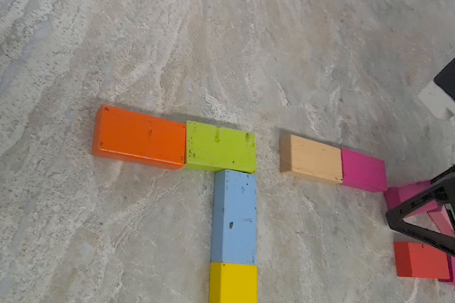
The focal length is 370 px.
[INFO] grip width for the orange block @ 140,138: 30 millimeters
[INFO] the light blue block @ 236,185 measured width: 31 millimeters
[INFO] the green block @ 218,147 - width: 29 millimeters
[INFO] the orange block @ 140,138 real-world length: 62 millimeters
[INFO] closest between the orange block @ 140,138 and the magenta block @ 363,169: the orange block
